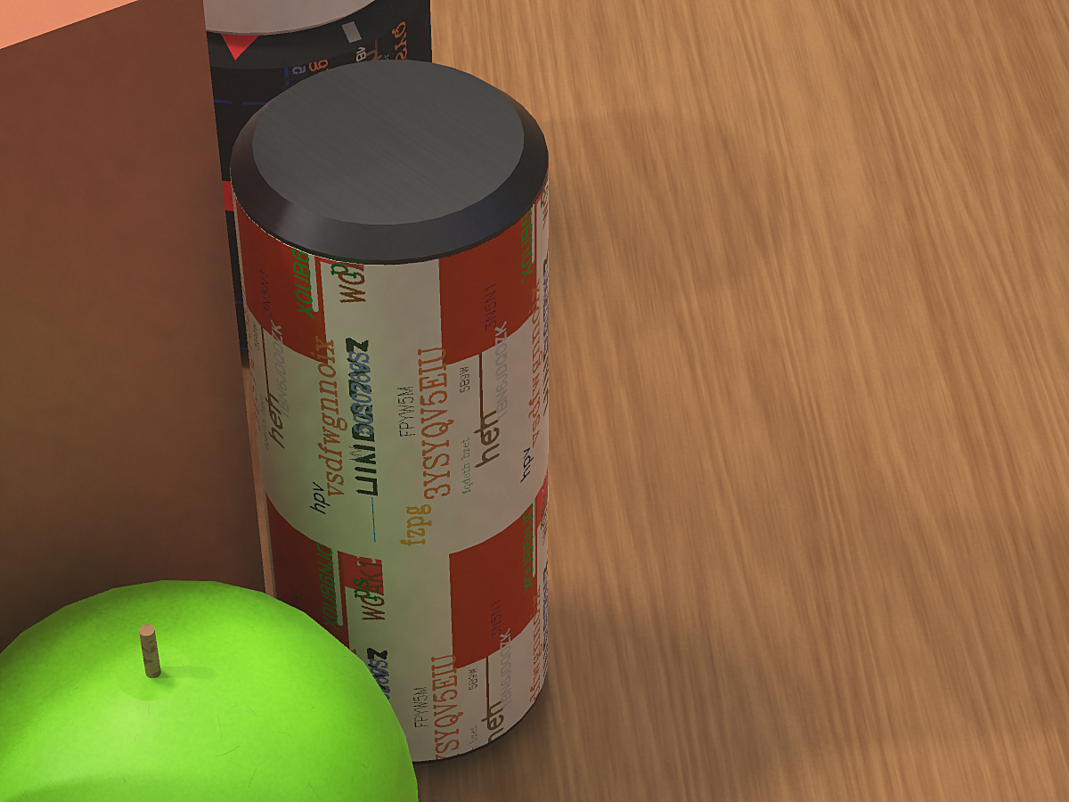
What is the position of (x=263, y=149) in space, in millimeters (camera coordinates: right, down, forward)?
(-45, -41, 429)

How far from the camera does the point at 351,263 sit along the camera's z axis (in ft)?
1.362

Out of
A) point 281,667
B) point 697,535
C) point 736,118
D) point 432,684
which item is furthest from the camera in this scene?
point 736,118

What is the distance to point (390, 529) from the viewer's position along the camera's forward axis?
45.6 centimetres

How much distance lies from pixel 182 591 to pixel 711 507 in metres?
0.151

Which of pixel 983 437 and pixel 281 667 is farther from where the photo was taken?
pixel 983 437

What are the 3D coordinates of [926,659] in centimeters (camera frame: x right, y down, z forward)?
(7.9, 5.2, 52.4)

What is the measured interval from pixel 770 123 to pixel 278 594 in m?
0.224

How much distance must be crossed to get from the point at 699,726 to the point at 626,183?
173mm

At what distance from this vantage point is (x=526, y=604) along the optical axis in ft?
1.600

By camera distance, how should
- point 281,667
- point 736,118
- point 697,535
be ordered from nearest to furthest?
point 281,667
point 697,535
point 736,118

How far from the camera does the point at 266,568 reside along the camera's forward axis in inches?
21.39

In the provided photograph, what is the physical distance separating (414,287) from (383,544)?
6.0 cm

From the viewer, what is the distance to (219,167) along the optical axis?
0.427 m

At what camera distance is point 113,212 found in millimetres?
419

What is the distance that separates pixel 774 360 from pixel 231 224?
0.416 ft

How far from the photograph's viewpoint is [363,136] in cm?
43.1

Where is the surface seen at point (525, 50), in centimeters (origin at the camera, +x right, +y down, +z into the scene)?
(-0.2, -9.1, 67.9)

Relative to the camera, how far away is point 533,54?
2.222 feet

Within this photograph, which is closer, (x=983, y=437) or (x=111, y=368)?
(x=111, y=368)

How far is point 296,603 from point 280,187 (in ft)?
0.311

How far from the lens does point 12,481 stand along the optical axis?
0.441m
